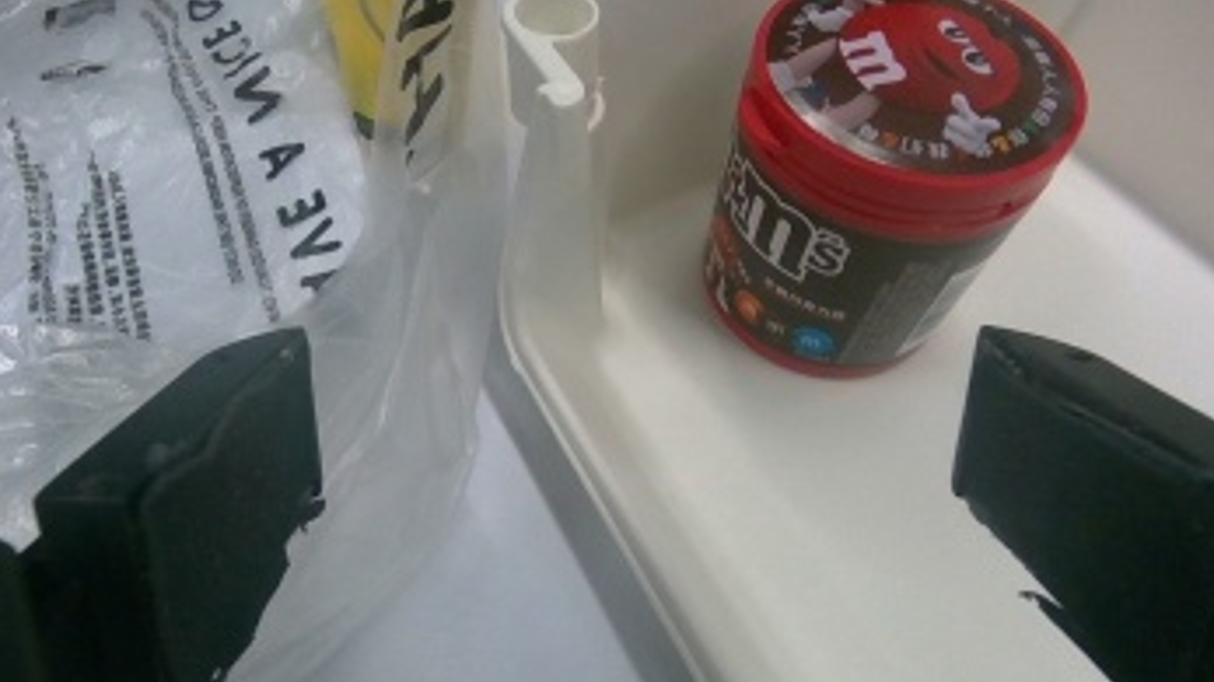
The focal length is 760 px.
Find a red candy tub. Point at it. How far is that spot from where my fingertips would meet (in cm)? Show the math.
Where the fingertips would meet: pixel (632, 365), depth ≈ 11.2 cm
Red candy tub: pixel (890, 169), depth ≈ 13.6 cm
Ahead = object depth - fingertip depth = 13.6 - 11.2 = 2.4 cm
Right of the fingertips ≈ 4.8 cm
Down from the fingertips ≈ -3.4 cm
Straight-line distance = √(ahead² + right² + down²) = √(2.4² + 4.8² + (-3.4)²) = 6.4 cm
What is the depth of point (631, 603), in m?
0.16
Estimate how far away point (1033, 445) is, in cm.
8.3
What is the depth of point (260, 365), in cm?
7.3
